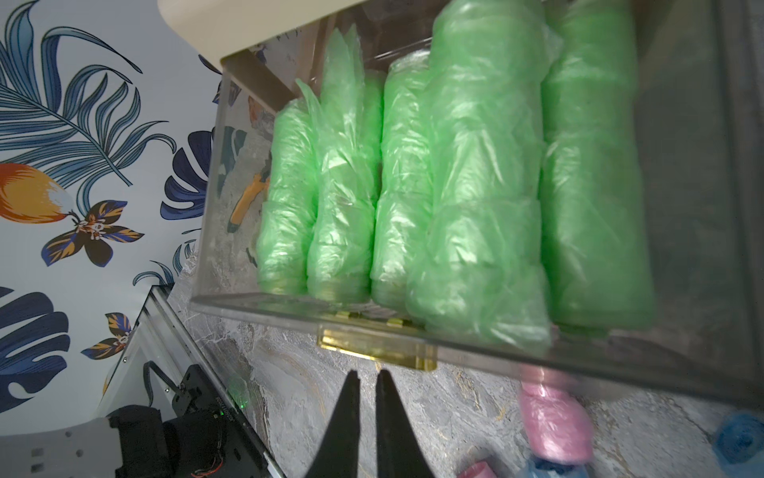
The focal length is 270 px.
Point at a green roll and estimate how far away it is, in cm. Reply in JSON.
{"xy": [595, 241], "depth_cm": 8.1}
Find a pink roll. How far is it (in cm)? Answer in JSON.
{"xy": [555, 419], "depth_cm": 19.4}
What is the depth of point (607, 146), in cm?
8.4
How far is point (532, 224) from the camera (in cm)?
7.9
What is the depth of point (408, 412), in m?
0.273
